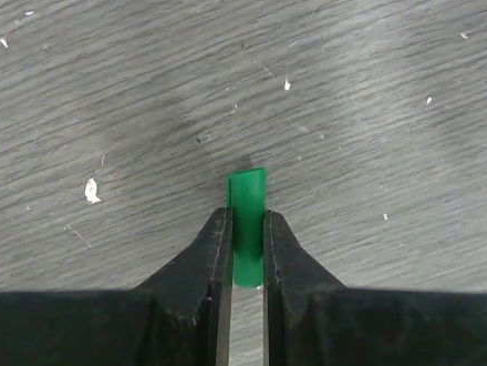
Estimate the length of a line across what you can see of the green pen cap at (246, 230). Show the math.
Real span: about 4.0 cm
Endpoints: (246, 170), (246, 287)
Span in the image = 287 - 170 = 117 px
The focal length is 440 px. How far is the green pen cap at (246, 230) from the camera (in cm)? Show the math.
Distance from the camera = focal length * real span / span in the image = 440 * 4.0 / 117 = 15.0 cm
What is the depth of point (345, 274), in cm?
16.9
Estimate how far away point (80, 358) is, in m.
0.032
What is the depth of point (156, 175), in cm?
15.6
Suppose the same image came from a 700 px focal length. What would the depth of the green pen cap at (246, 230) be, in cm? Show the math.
Distance from the camera = focal length * real span / span in the image = 700 * 4.0 / 117 = 23.9 cm
